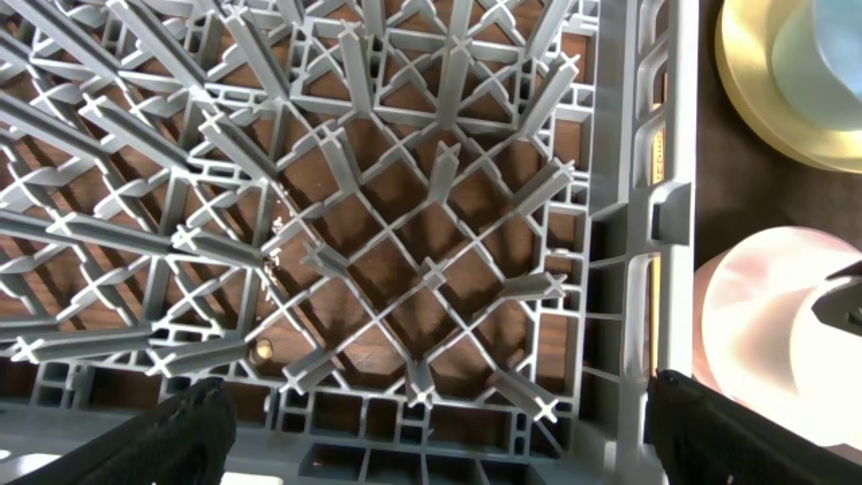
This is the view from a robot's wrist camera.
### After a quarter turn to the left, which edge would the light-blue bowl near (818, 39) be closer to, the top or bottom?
top

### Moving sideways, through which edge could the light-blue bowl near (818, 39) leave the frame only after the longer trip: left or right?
left

